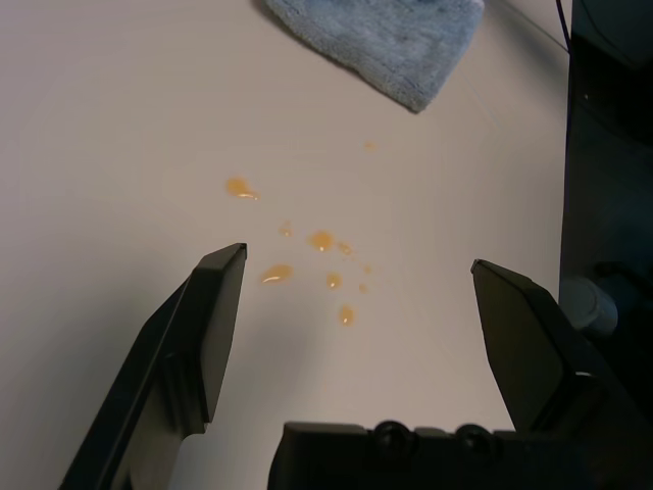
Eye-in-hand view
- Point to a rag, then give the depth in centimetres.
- 393,46, 31.2 cm
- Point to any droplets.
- 321,240
